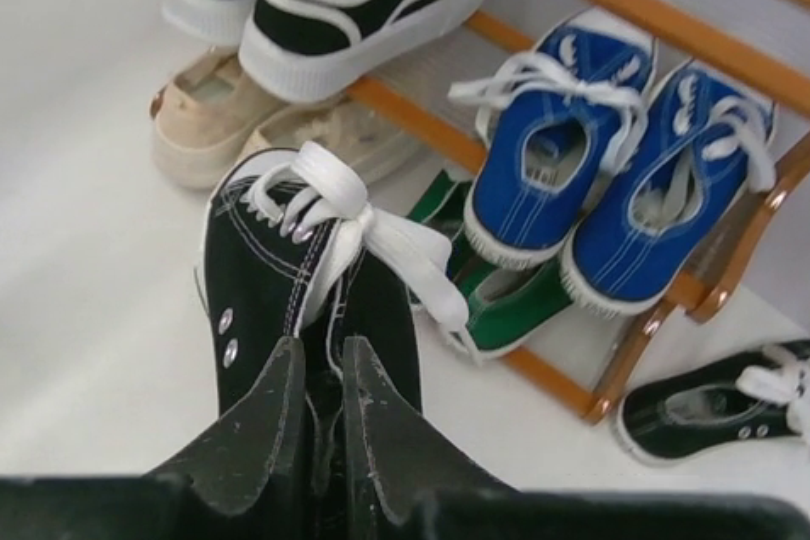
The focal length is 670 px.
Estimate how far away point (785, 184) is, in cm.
43.5
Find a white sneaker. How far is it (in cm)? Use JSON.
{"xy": [367, 141], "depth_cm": 57.2}
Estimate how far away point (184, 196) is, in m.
0.621
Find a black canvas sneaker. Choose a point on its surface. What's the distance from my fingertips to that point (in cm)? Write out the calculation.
Where the fingertips would meet: at (329, 352), depth ≈ 14.9 cm
Black canvas sneaker: at (809, 391), depth ≈ 49.8 cm
Forward = object depth - fingertip depth = 49.8 - 14.9 = 34.9 cm
Right of the fingertips ≈ 35.4 cm
Down from the fingertips ≈ 7.8 cm
Straight-line distance = √(forward² + right² + down²) = √(34.9² + 35.4² + 7.8²) = 50.3 cm
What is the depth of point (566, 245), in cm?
42.4
